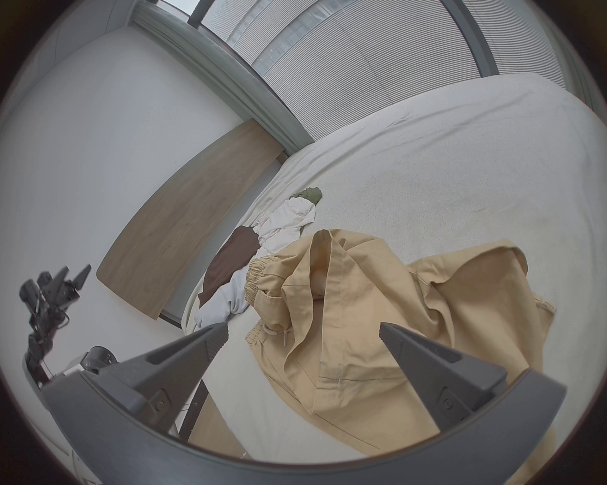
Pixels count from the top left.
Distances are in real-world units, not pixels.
spatial distance point (x=312, y=379) to point (x=278, y=320)	9 centimetres.
z offset point (x=278, y=320) from point (x=374, y=324)	6 centimetres.
viewer distance to point (x=411, y=310)	14 centimetres.
camera depth of point (x=283, y=170)	107 centimetres.
Distance (point (x=328, y=308), point (x=400, y=282))	8 centimetres.
point (x=328, y=308) z distance from camera	18 centimetres.
distance from camera to point (x=400, y=282)	16 centimetres.
measured depth of point (x=312, y=379)	15 centimetres.
